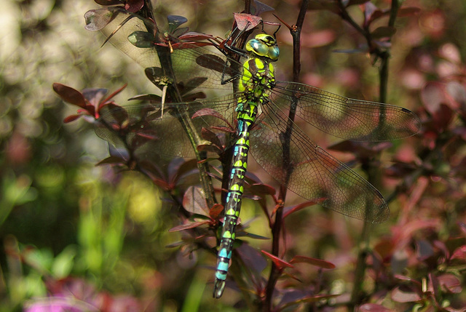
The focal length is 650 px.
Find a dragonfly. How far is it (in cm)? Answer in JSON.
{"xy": [253, 120], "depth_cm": 17.5}
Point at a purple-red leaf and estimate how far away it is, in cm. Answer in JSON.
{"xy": [312, 262], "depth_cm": 14.7}
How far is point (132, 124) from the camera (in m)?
0.16
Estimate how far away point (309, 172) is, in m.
0.17
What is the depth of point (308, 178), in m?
0.17
